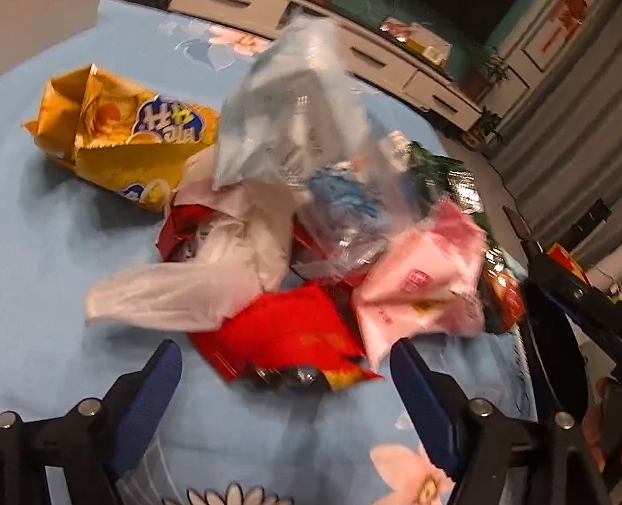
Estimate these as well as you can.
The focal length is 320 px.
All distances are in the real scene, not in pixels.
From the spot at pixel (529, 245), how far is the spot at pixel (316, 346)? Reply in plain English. Best guess: 6.7 feet.
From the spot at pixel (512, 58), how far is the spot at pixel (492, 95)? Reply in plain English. Best guess: 1.2 feet.
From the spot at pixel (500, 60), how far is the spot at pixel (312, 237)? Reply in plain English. Best guess: 8.3 feet.
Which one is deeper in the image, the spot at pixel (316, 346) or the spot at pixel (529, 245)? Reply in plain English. The spot at pixel (529, 245) is the more distant one.
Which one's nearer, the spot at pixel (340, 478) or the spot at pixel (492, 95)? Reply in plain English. That would be the spot at pixel (340, 478).
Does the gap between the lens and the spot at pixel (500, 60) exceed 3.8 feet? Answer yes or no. yes
